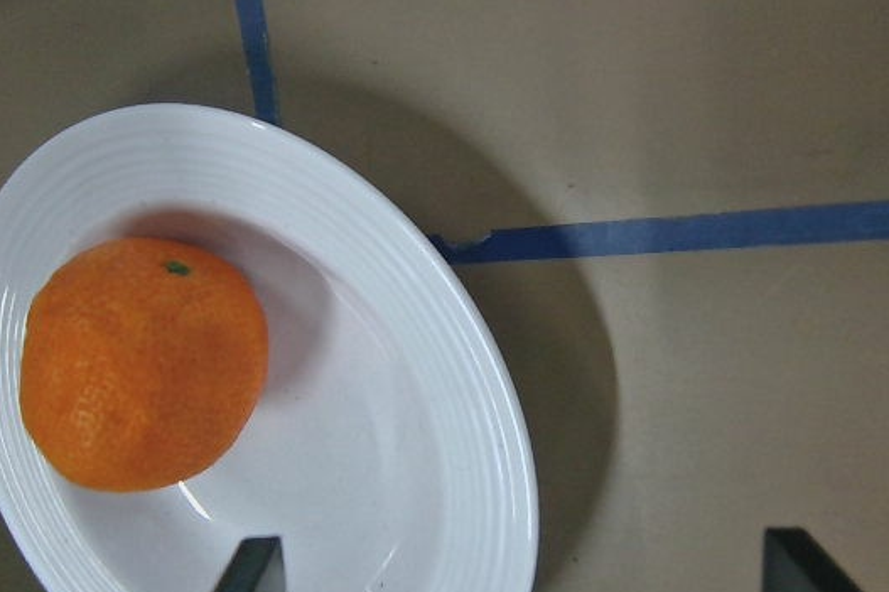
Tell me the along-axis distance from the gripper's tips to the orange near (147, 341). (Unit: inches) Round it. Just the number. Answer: 2
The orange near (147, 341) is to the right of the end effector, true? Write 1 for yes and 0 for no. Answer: 0
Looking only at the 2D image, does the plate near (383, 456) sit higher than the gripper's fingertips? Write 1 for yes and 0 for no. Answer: 1
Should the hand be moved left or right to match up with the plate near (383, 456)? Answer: left
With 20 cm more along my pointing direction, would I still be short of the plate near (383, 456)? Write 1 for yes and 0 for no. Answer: 0
